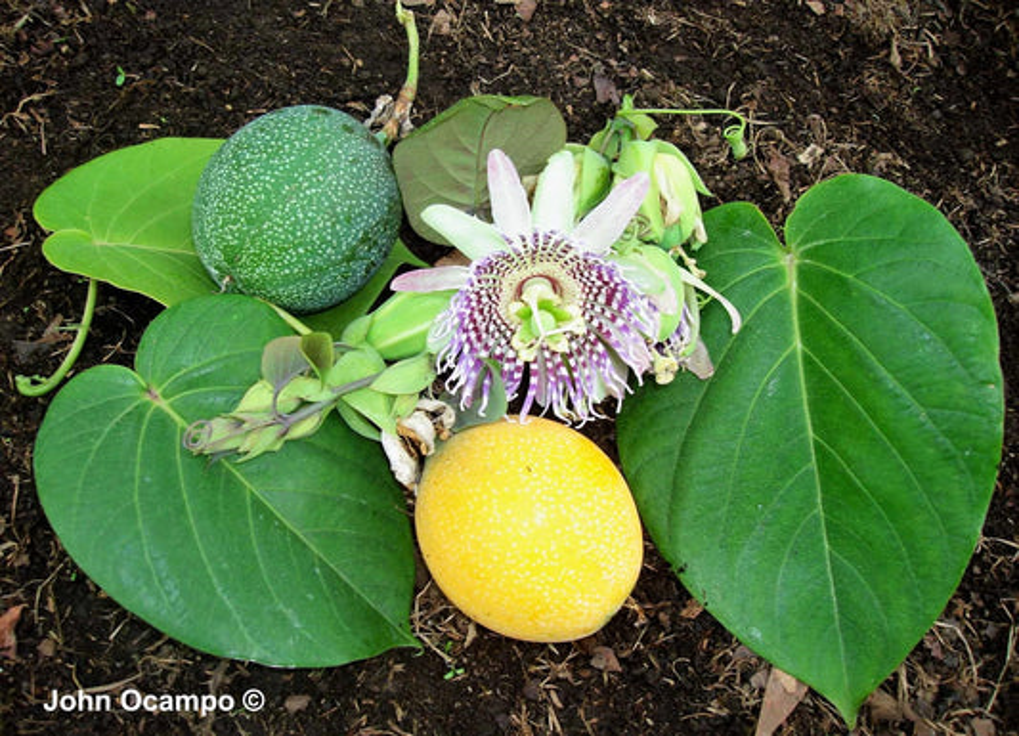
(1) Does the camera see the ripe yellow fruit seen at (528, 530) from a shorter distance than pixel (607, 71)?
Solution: yes
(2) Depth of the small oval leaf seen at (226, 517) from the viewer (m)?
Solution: 0.472
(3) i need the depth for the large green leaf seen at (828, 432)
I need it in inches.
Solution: 19.7
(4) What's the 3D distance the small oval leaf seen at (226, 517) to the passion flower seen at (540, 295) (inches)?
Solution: 4.6
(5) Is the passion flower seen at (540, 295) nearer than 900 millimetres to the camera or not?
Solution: yes
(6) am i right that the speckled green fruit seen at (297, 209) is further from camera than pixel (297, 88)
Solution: no
